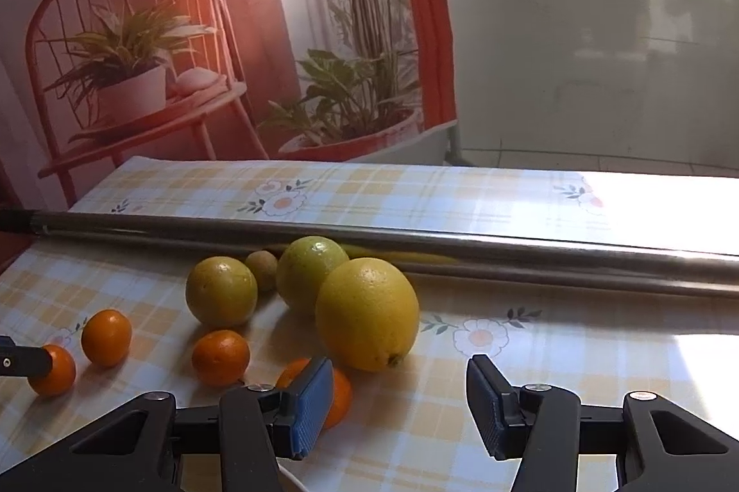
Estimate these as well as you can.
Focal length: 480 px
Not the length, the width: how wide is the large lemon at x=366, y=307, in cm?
around 5.4 centimetres
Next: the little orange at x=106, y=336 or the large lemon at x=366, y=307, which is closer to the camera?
the large lemon
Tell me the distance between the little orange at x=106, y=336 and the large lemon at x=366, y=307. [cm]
around 18.3 centimetres
